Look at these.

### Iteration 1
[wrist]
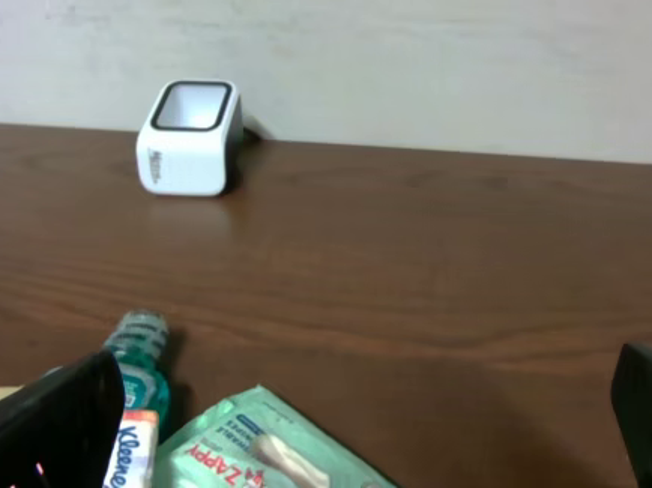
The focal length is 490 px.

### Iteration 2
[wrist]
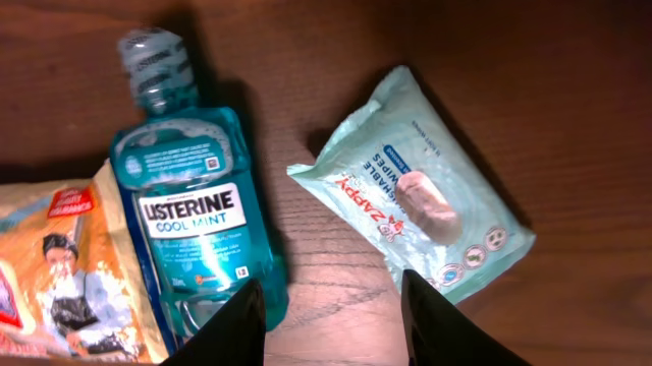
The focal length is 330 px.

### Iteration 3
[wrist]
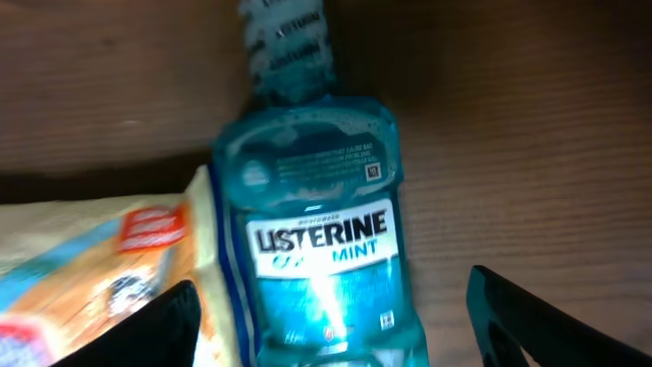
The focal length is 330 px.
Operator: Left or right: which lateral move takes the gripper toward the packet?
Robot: Left
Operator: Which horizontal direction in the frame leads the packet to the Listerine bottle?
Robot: Right
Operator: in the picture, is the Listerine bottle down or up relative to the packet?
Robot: Up
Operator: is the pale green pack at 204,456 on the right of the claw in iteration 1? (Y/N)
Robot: N
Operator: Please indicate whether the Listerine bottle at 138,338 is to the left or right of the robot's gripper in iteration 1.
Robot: Left
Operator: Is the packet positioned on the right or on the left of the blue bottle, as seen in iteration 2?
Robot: Right
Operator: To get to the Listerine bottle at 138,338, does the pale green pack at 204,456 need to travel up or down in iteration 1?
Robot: Up
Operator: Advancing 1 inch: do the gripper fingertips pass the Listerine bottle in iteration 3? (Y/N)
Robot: N
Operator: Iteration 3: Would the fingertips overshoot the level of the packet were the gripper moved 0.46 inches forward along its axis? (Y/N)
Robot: N
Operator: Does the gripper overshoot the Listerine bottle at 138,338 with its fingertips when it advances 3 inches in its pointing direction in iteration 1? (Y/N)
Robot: N
